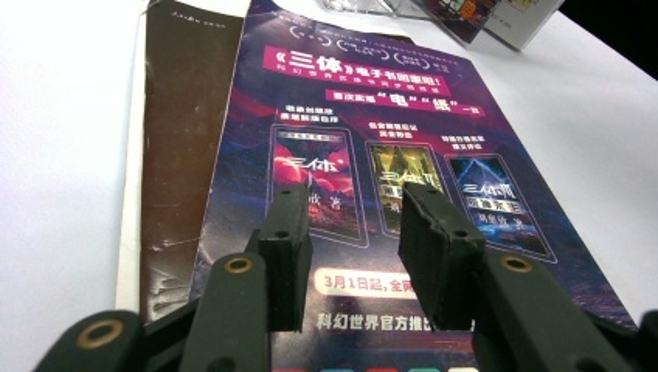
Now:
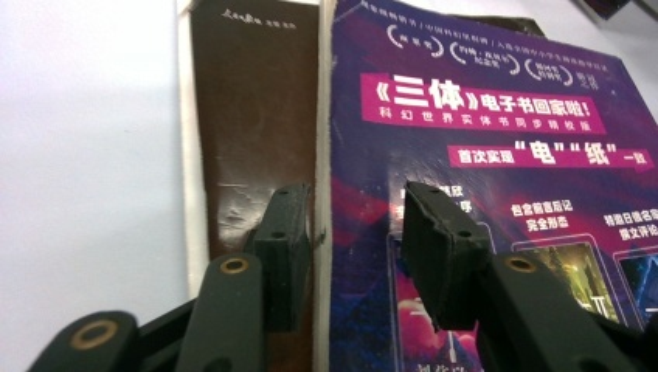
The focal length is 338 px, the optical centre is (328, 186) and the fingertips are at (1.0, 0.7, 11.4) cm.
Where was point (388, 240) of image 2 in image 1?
[272, 127]
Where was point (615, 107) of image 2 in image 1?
[460, 83]
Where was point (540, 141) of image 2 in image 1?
[398, 94]
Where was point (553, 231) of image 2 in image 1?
[399, 138]
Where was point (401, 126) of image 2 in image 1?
[291, 75]
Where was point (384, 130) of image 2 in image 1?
[278, 76]
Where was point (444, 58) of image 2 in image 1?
[331, 46]
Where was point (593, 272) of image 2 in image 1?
[427, 161]
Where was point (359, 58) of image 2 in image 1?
[265, 38]
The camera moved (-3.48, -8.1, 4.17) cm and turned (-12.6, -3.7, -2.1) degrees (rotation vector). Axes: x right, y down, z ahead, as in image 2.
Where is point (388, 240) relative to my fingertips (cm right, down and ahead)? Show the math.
In image 1: (272, 127)
Lens distortion: small
Without the rotation = (272, 127) rotated by (12.6, 3.7, 2.1) degrees = (295, 45)
Shift in y = 45 − 240 = -195 px
Pixels from centre = 45 − 186 = -141 px
Depth = (focal length × move down − pixels from centre × move ahead) / shift = (338 × (-8.1) − (-141) × 4.17) / (-195) = (-2737.8 − (-587.97)) / (-195) = -2149.83 / (-195) = 11.0 cm
Right of the camera = (x − centre x) × depth / focal length = (388 − 328) × 11.0 / 338 = 2.0 cm
Down from the camera = (y − centre y) × depth / focal length = (240 − 186) × 11.0 / 338 = 1.8 cm
Offset = (right, down, depth) − fingertips = (2.0, 1.8, 11.0) − (1.0, 0.7, 11.4) = (1.0, 1.1, -0.4) cm
If I closed now, would that point be between the fingertips? yes
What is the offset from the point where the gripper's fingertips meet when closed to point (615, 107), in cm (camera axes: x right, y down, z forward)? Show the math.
In image 1: (460, 83)
Lens distortion: small
Without the rotation = (460, 83) rotated by (12.6, 3.7, 2.1) degrees = (506, -4)
Shift in y = -4 − 107 = -111 px
Pixels from centre = -4 − 186 = -190 px
Depth = (focal length × move down − pixels from centre × move ahead) / shift = (338 × (-8.1) − (-190) × 4.17) / (-111) = (-2737.8 − (-792.3)) / (-111) = -1945.5 / (-111) = 17.5 cm
Right of the camera ≈ 15.0 cm
Down from the camera ≈ -4.1 cm
Offset = (right, down, depth) − fingertips = (15.0, -4.1, 17.5) − (1.0, 0.7, 11.4) = (14.0, -4.8, 6.1) cm
If I closed now, would that point be between the fingertips? no
